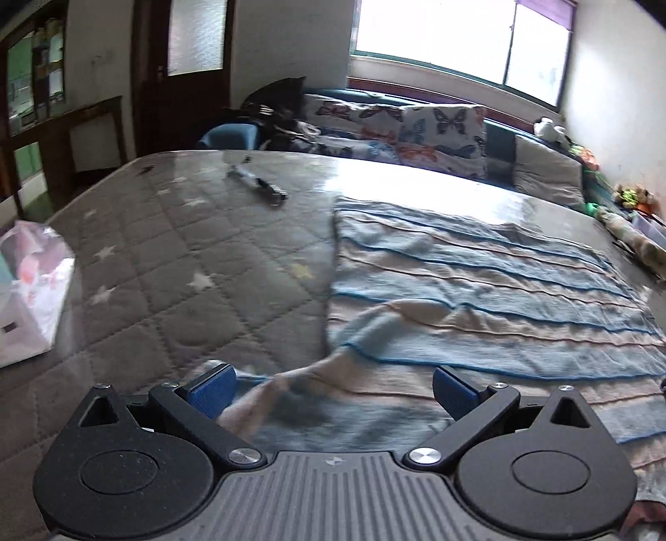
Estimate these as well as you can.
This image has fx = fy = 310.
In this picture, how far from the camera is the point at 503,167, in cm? 169.7 cm
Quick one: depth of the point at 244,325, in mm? 195 mm
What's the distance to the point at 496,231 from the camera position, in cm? 34.3 cm
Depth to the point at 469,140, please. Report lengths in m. 1.588 m
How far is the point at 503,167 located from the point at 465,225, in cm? 181.7 cm
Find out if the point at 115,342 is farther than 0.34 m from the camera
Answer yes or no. no
